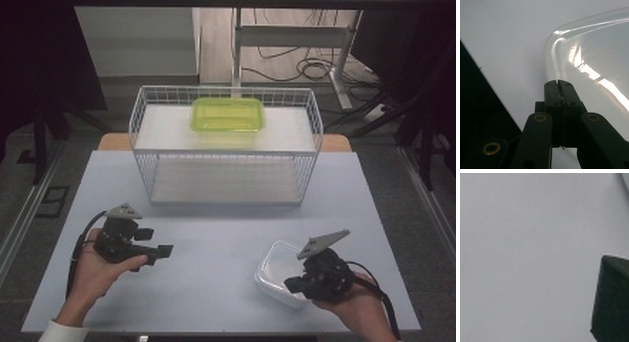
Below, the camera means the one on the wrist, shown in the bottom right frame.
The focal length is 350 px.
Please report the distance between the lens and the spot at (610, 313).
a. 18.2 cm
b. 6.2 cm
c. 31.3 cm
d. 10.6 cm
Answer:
d. 10.6 cm
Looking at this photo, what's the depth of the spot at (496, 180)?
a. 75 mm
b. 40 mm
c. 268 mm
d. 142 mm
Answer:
c. 268 mm
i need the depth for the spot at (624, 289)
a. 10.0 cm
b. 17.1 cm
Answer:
a. 10.0 cm
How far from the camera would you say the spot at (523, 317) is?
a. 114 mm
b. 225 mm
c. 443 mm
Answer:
b. 225 mm
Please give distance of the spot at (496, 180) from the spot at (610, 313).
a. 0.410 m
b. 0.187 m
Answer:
b. 0.187 m
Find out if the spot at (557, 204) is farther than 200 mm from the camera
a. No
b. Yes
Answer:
b. Yes
